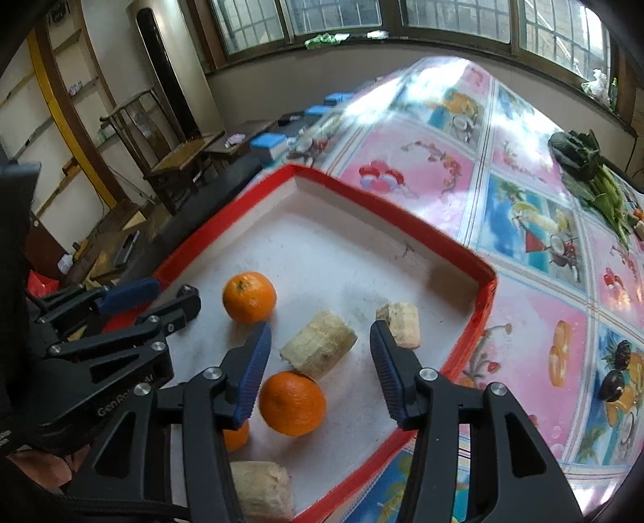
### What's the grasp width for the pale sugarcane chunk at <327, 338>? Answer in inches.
About 1.4 in.

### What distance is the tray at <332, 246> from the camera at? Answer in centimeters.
About 19.4 cm.

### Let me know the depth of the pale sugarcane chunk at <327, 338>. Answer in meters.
About 0.126 m.

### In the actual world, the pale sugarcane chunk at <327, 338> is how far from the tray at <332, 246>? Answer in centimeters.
About 8.6 cm.

